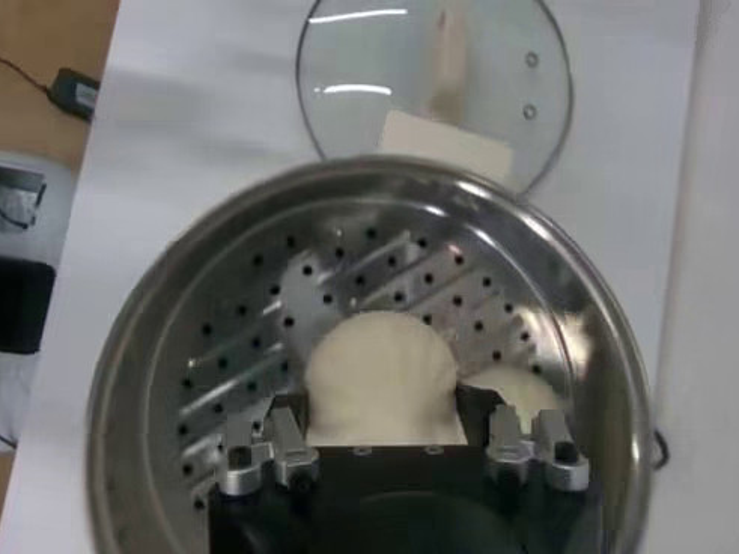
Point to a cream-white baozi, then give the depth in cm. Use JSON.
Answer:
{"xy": [383, 369], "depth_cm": 21.4}

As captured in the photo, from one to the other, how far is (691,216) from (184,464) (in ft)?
1.701

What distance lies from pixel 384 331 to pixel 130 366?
14.3 cm

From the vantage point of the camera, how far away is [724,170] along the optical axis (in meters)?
0.500

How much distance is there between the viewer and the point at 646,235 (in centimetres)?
51.6

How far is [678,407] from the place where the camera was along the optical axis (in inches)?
18.85

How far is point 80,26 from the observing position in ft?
3.946

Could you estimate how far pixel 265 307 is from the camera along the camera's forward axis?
323 mm

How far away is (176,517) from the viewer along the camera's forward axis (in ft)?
0.977

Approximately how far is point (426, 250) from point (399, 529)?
9.16 inches

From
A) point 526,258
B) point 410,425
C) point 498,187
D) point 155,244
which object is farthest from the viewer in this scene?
point 155,244

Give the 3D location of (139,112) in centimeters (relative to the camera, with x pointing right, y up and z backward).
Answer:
(-22.1, 15.8, -47.3)

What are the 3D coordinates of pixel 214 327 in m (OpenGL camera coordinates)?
(-0.100, -0.033, -0.318)

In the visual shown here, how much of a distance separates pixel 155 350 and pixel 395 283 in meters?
0.157

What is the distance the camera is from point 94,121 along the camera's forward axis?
0.469m

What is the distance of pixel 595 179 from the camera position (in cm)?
51.5

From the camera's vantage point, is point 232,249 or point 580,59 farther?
point 580,59

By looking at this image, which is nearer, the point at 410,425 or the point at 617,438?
the point at 410,425
